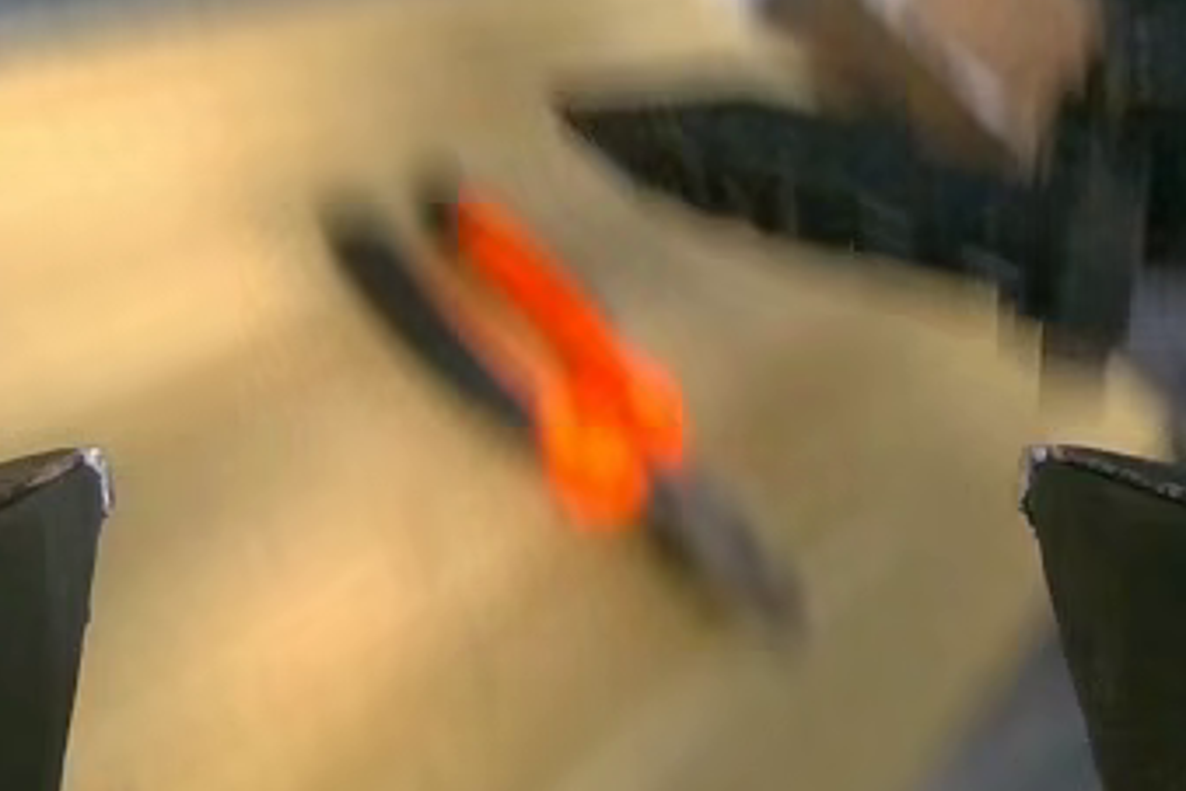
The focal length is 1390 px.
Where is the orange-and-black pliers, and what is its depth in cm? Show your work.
Position in the image: (593, 404)
Edges: (444, 262), (794, 625)
Span in the image = √((794 - 444)² + (625 - 262)²) = 504 px
True span ≈ 13.5 cm
Distance from the camera = focal length × true span / span in the image = 1390 × 13.5 / 504 = 37.2 cm
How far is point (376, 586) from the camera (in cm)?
30.9
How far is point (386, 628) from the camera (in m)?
0.304
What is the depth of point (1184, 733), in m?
0.085
